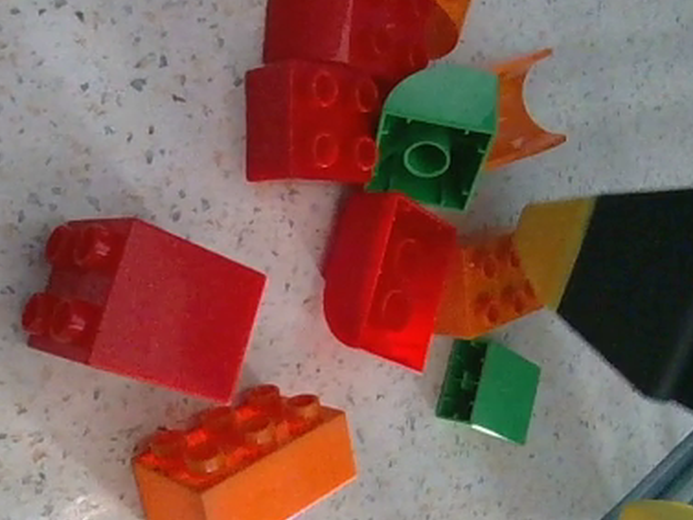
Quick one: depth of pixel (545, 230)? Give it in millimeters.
It's about 223 mm away.
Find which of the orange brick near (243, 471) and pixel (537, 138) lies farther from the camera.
Pixel (537, 138), I'd say.
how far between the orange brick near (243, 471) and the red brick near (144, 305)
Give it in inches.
It comes to 1.9 in.
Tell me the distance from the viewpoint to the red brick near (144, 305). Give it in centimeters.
Its depth is about 14.4 cm.
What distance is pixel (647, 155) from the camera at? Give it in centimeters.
About 38.8 cm from the camera.
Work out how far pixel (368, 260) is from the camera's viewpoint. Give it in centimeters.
Close to 20.7 cm.
